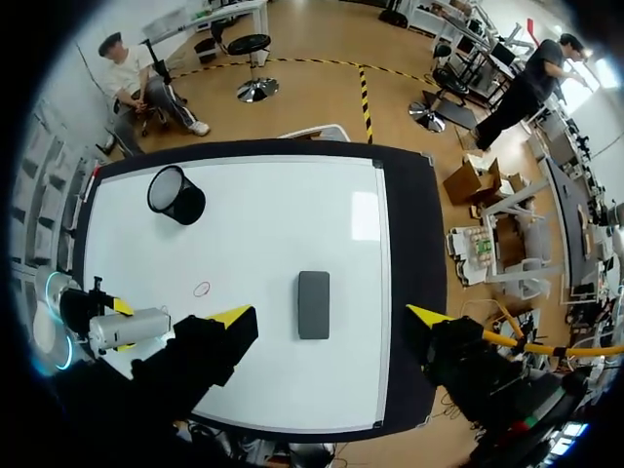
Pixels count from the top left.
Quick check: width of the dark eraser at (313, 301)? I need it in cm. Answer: 4.8
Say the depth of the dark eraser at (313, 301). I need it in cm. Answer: 30.7
